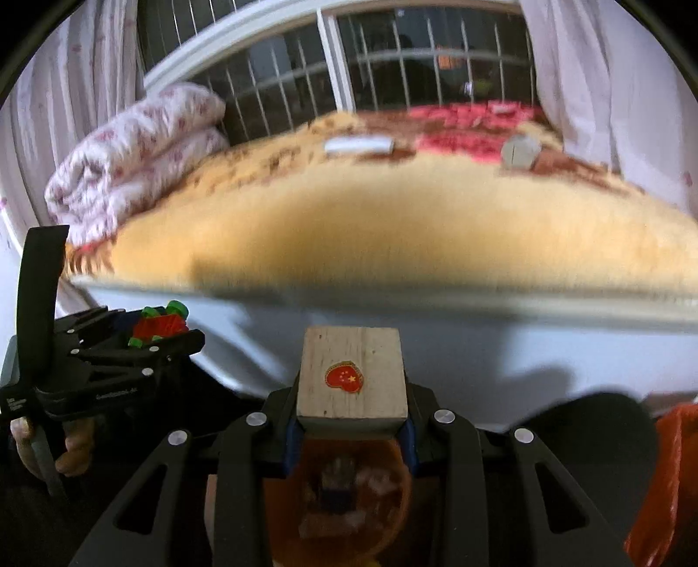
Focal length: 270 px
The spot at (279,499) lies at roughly 0.357 metres from the camera.
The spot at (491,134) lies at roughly 0.416 metres from the camera.
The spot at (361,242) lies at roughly 0.185 metres from the camera.
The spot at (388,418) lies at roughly 0.077 metres from the camera.
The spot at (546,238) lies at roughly 0.144 metres from the camera.
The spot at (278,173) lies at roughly 0.412 metres from the camera.
